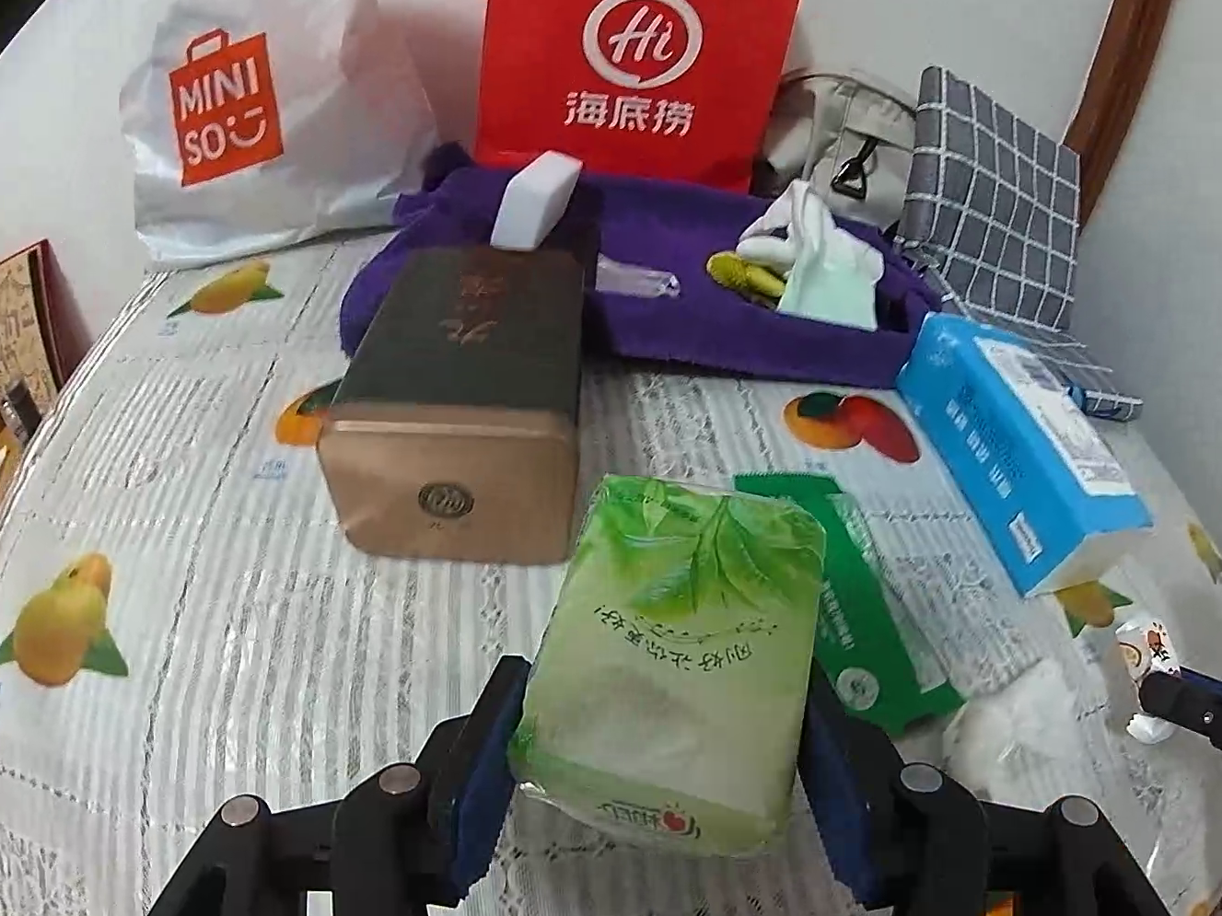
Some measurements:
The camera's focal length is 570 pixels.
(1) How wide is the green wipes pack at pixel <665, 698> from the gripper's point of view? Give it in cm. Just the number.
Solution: 5
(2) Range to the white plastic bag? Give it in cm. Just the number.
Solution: 21
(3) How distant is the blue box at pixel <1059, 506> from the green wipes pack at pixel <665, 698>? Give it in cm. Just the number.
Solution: 21
